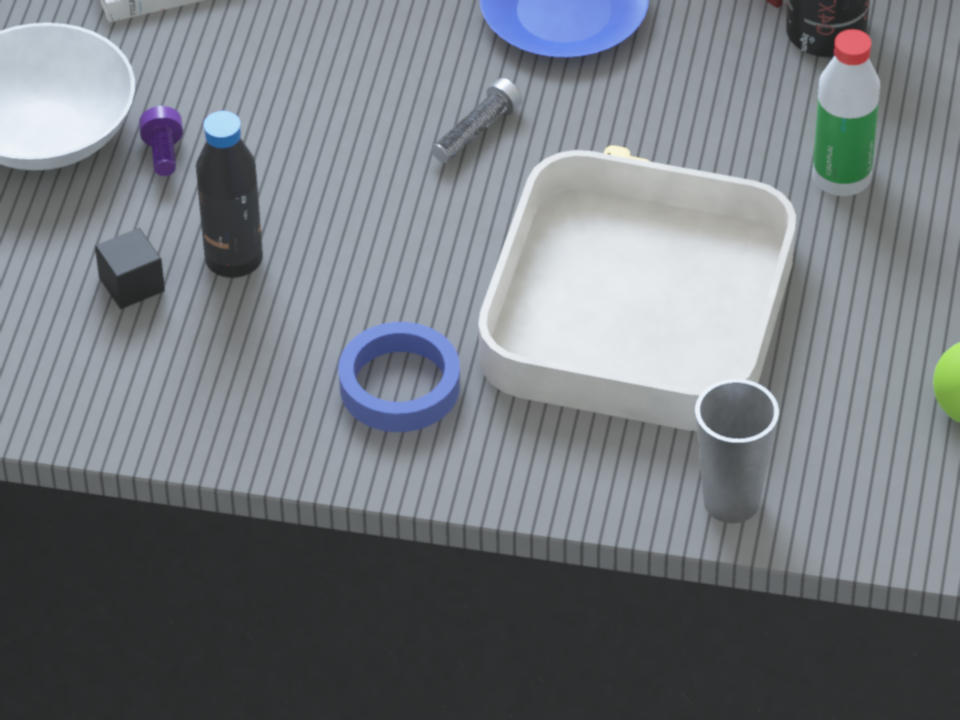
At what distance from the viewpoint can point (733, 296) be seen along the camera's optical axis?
3257mm

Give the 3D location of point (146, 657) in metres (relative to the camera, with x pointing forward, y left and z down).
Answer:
(4.043, 0.351, 0.313)

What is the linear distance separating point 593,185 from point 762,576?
436mm

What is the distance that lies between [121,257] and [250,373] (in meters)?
0.151

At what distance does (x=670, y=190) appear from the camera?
3.314 meters

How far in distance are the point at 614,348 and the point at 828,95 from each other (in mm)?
284

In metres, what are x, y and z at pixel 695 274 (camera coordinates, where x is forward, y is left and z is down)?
(3.274, -0.184, -0.073)

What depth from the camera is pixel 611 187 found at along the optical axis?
3331 mm

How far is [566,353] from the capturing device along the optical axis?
10.554ft

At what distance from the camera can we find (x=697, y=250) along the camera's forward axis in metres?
3.292

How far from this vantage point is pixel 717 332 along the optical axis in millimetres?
3230

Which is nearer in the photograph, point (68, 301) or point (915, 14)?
point (68, 301)

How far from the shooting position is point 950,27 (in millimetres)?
3473

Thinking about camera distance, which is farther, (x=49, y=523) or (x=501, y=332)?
(x=49, y=523)

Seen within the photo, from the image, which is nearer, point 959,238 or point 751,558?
point 751,558

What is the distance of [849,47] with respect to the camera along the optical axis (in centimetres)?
322.9

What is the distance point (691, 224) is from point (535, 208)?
135 millimetres
